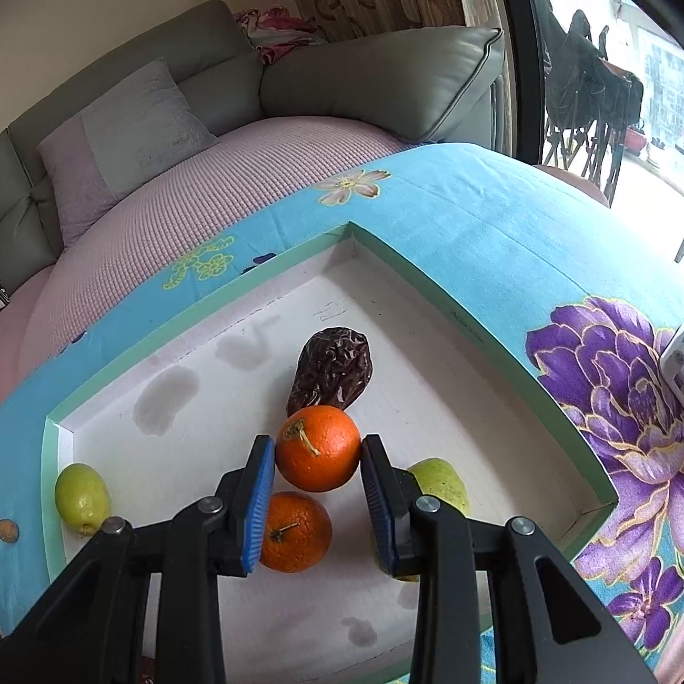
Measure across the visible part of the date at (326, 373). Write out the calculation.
Actual span ≈ 3.6 cm
Opposite edges: (297, 366), (367, 385)
Span in pixels = sqrt((367 - 297)^2 + (385 - 366)^2) = 73 px
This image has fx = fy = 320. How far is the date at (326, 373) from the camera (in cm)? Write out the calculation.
Distance = focal length * actual span / span in pixels = 320 * 3.6 / 73 = 15.8 cm
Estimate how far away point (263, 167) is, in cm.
37.8
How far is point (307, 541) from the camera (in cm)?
11.1
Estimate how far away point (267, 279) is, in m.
0.22
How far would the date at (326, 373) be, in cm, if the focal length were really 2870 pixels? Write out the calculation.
Distance = focal length * actual span / span in pixels = 2870 * 3.6 / 73 = 141.5 cm
